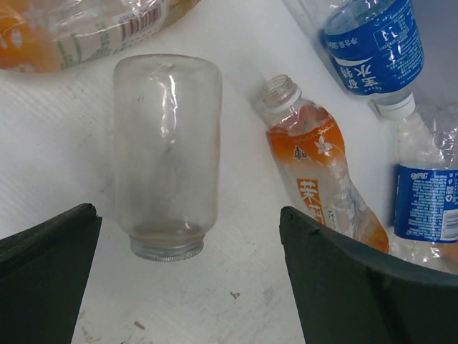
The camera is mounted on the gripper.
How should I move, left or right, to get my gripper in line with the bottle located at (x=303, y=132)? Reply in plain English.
Right, judging by the image.

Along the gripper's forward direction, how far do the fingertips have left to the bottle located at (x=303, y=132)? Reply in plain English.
9.5 cm from the fingertips.

